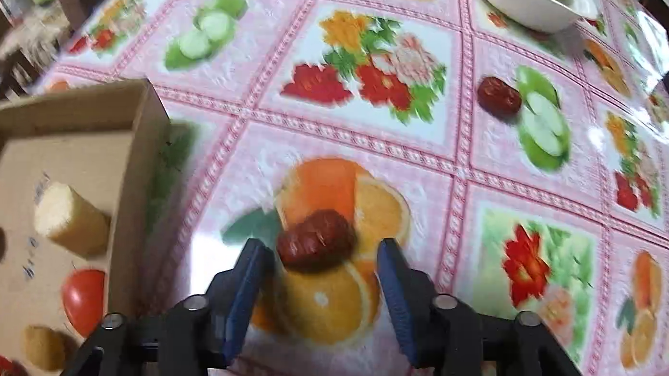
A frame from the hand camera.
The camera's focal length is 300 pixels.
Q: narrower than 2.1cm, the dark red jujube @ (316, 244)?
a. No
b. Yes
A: a
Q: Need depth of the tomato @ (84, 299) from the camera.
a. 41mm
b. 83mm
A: b
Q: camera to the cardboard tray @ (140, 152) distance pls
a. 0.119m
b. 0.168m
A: a
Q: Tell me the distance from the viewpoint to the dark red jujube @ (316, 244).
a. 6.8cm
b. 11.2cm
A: b
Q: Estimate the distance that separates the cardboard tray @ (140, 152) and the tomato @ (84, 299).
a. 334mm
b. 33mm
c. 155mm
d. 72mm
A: d
